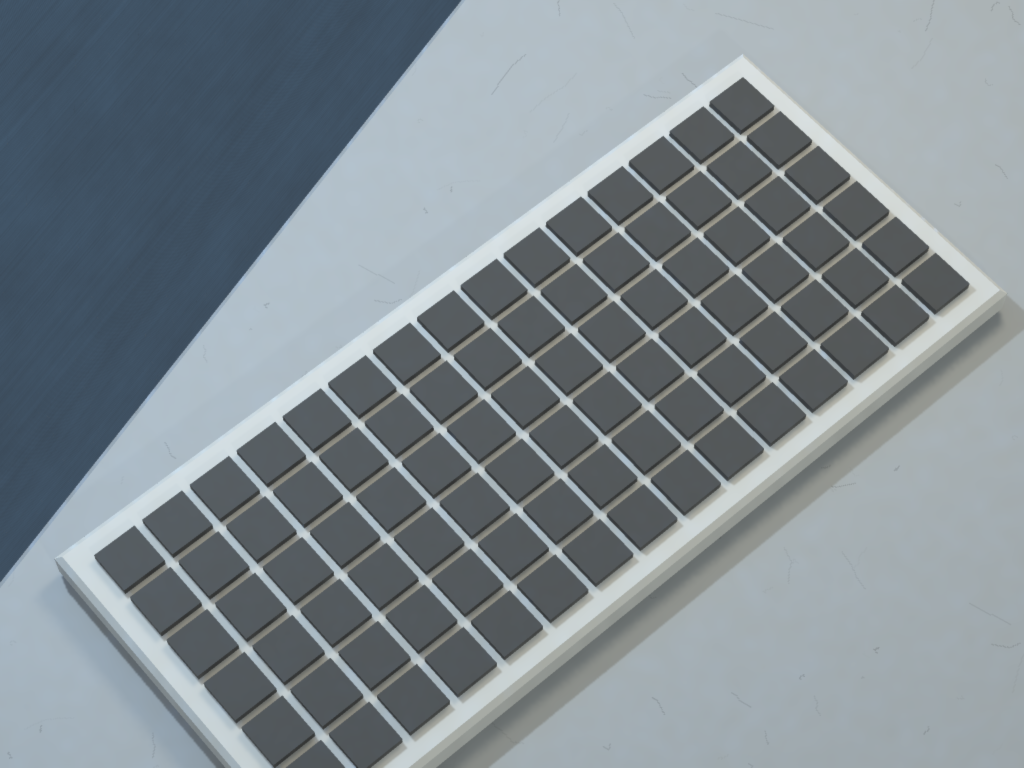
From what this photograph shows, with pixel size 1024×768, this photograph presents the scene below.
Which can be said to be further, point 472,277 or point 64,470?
point 64,470

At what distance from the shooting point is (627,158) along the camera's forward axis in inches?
34.26

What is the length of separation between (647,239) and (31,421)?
65.8cm

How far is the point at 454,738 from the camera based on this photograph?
2.532 feet

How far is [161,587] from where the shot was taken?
0.79 m

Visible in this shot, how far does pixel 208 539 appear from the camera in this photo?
2.619 ft

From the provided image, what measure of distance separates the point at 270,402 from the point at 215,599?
7.2 centimetres

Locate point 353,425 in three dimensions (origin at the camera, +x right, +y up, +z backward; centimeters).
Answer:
(-5.2, -1.4, -82.1)

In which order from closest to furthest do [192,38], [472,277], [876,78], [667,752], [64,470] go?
[667,752], [472,277], [876,78], [192,38], [64,470]

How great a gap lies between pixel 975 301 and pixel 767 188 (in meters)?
0.08

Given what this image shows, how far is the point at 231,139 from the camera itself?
1.48 metres

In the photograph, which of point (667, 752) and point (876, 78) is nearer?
point (667, 752)

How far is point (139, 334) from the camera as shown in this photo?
4.910 ft

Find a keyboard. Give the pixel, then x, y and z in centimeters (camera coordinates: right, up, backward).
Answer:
(530, 440), at (0.6, -1.8, -81.9)

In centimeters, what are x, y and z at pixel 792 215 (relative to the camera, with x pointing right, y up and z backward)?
(9.6, 5.7, -85.6)

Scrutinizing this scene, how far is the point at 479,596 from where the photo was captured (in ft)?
2.59

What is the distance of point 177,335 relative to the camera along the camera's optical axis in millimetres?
1549

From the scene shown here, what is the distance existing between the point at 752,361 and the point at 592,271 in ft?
0.21
